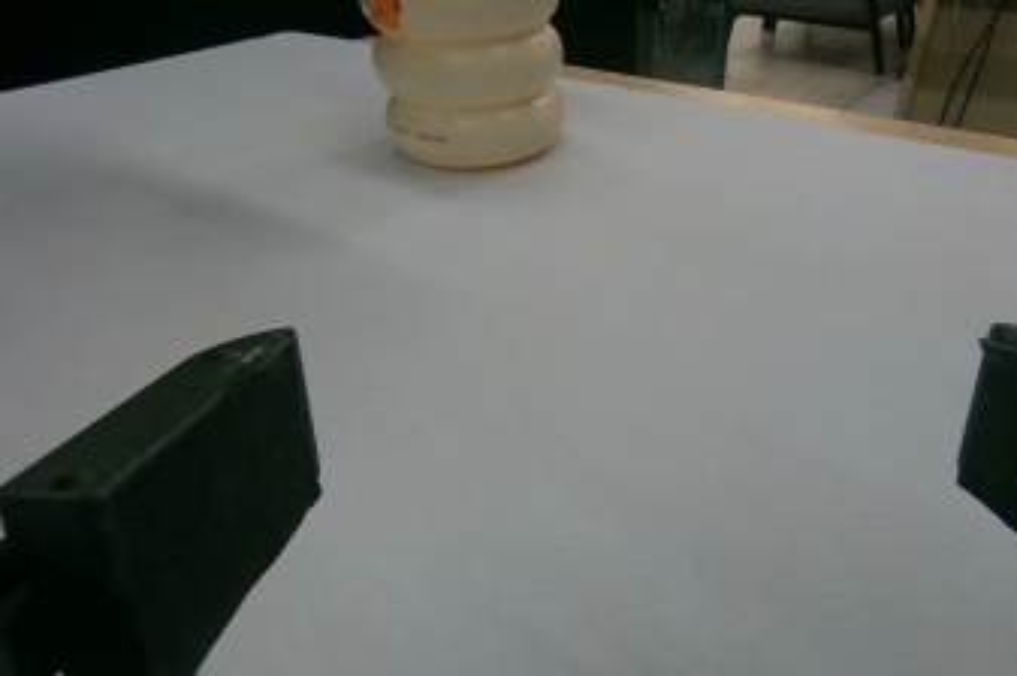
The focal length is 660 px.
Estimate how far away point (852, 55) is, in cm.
327.3
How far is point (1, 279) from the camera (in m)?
0.28
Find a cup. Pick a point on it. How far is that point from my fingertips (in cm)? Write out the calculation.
Where the fingertips would meet: pixel (642, 399), depth ≈ 11.2 cm
Cup: pixel (466, 92), depth ≈ 33.3 cm
Forward = object depth − fingertip depth = 33.3 − 11.2 = 22.1 cm
Right of the fingertips ≈ -7.2 cm
Down from the fingertips ≈ -14.4 cm
Total distance = √(forward² + right² + down²) = √(22.1² + (-7.2)² + (-14.4)²) = 27.3 cm
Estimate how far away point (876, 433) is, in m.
0.20
